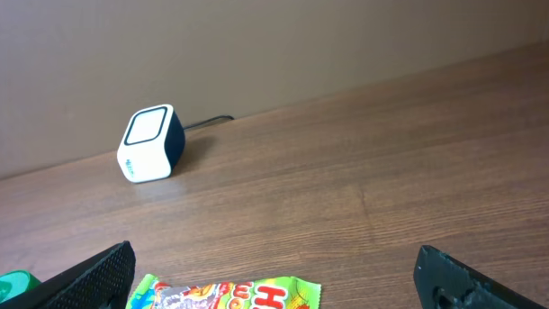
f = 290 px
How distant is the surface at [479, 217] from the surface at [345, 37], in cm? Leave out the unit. 38.7
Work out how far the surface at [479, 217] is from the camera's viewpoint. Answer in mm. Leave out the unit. 272
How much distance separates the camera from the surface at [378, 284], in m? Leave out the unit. 0.245
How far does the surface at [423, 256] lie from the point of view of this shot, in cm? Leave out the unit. 9.0
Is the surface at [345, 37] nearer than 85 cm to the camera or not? yes
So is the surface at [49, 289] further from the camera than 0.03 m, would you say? yes
